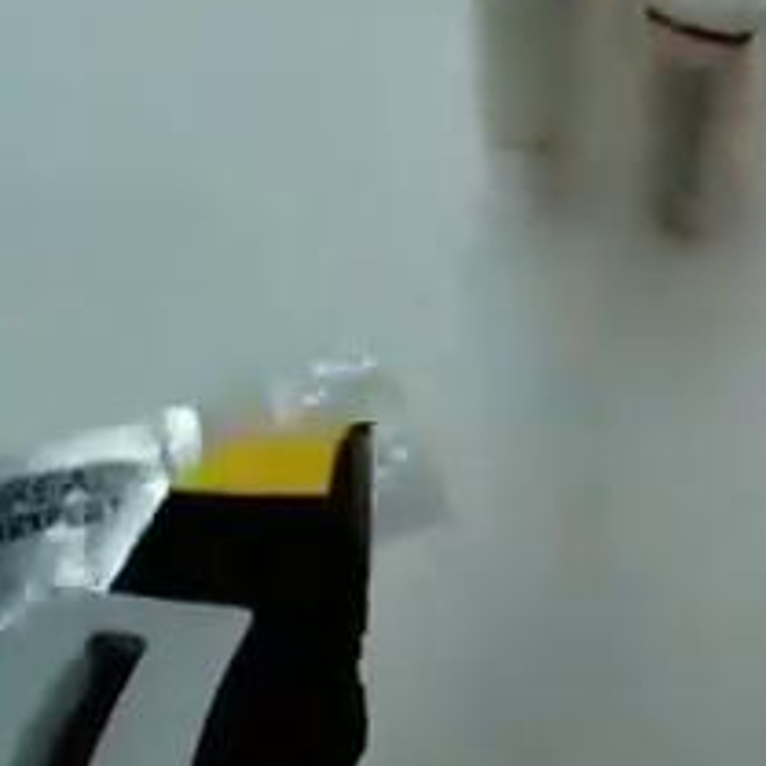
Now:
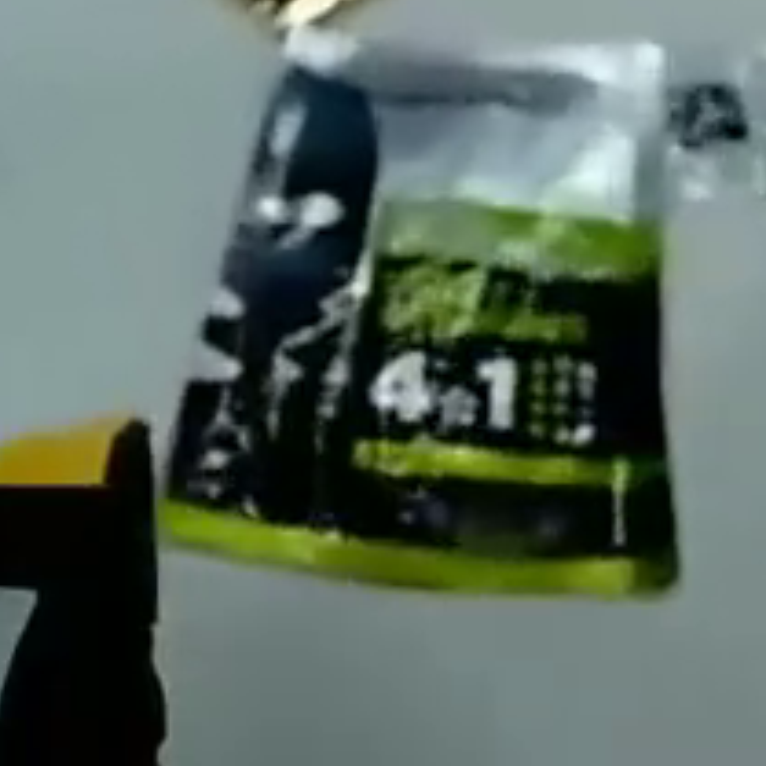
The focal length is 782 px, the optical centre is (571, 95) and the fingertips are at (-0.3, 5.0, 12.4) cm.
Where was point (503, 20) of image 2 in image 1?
[60, 400]
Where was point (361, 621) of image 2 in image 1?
out of view
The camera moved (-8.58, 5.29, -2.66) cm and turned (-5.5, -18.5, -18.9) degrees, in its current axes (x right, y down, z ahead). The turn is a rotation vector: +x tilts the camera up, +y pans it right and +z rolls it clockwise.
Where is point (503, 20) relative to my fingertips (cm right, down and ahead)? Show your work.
In image 1: (60, 400)
Lens distortion: too large to triangulate
Depth: about 25.7 cm
Right of the camera = (x - centre x) * depth / focal length = (503 - 571) * 25.7 / 782 = -2.2 cm
Down from the camera = (y - centre y) * depth / focal length = (20 - 95) * 25.7 / 782 = -2.5 cm
Offset = (right, down, depth) - fingertips = (-2.2, -2.5, 25.7) - (-0.3, 5.0, 12.4) = (-1.9, -7.5, 13.3) cm
Between the fingers? no
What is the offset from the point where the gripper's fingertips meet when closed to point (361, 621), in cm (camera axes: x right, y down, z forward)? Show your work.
In image 1: out of view, so can't triangulate
Depth: about 13.2 cm
Right of the camera: about -4.4 cm
Down from the camera: about 11.0 cm
Offset = (right, down, depth) - fingertips = (-4.4, 11.0, 13.2) - (-0.3, 5.0, 12.4) = (-4.1, 6.0, 0.8) cm
Between the fingers? no
